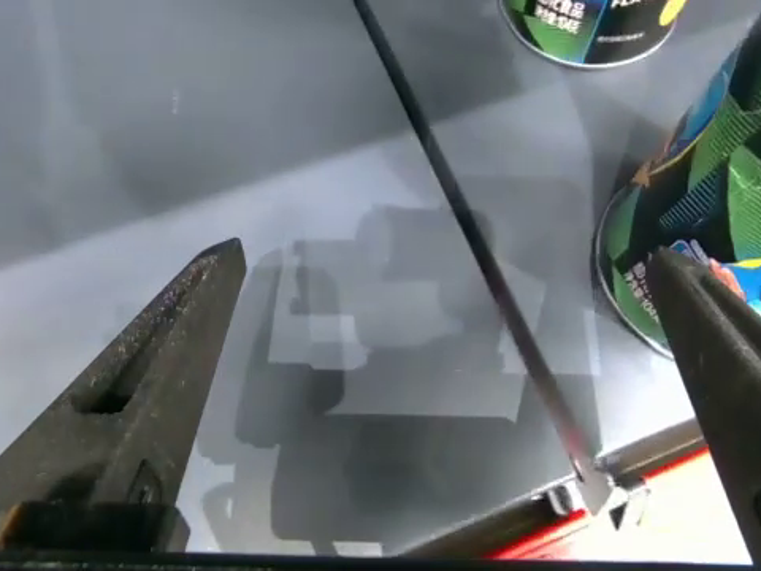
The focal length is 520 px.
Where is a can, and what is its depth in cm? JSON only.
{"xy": [596, 34], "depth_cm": 18.0}
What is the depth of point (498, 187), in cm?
17.4
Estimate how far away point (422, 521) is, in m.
0.138
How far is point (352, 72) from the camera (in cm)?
19.1
